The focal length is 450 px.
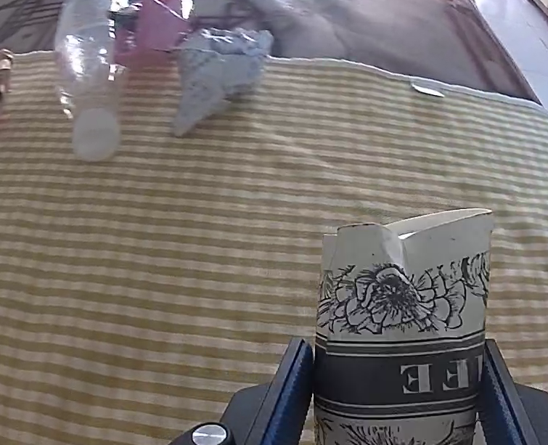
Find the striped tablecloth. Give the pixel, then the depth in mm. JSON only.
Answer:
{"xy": [30, 299], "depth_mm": 211}

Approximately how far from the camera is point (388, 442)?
0.09 metres

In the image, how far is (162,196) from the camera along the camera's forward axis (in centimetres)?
25.4

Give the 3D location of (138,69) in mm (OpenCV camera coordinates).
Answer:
(-113, -119, 332)

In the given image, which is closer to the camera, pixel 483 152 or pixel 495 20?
pixel 483 152

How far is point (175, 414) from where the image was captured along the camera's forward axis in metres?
0.18

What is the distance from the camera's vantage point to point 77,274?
22.1 cm

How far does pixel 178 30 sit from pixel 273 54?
0.09m

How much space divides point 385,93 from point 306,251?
158 mm

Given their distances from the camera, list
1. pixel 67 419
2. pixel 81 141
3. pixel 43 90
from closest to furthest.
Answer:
1. pixel 67 419
2. pixel 81 141
3. pixel 43 90

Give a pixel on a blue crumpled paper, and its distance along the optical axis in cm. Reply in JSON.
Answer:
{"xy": [218, 74], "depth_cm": 27.2}

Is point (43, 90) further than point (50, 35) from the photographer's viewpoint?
No

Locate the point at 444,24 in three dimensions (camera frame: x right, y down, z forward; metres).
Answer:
(0.169, -0.214, 0.419)

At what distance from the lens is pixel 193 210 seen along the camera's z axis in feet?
0.82

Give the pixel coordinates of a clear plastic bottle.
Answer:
[88,59]

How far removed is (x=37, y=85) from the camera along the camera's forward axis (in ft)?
1.05

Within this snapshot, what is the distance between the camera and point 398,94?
1.062ft

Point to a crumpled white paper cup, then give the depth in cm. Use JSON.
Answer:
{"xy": [403, 306], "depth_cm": 9.7}

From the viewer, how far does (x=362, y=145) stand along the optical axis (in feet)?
0.94

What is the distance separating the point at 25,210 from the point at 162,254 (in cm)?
10.0

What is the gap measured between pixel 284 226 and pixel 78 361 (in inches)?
5.09
